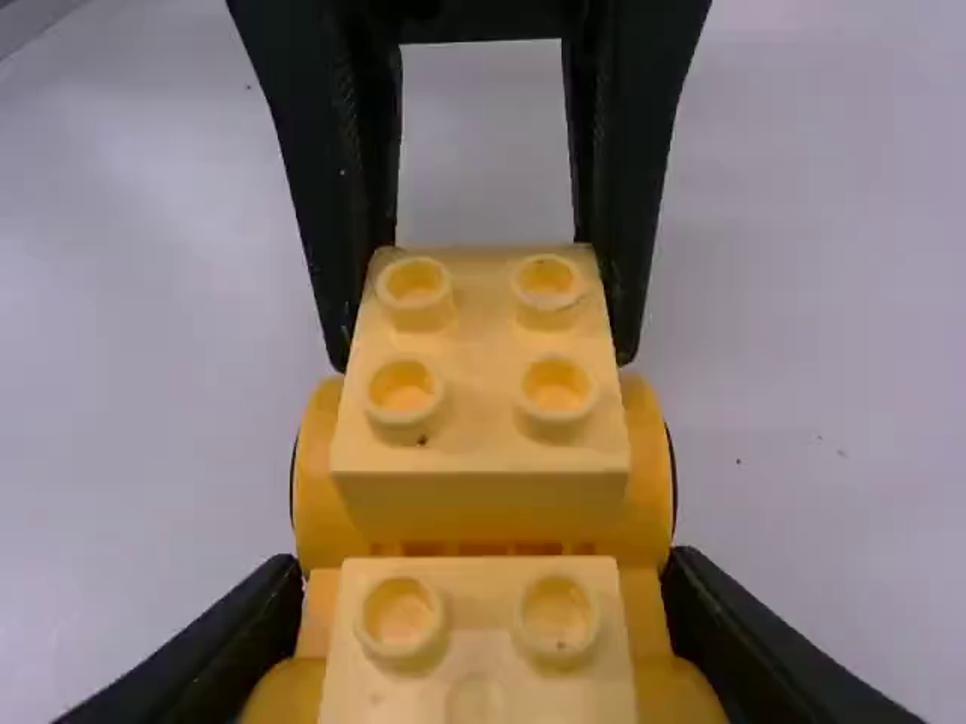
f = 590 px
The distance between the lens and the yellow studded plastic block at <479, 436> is 68 millimetres.
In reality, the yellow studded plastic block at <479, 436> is 33 millimetres wide.
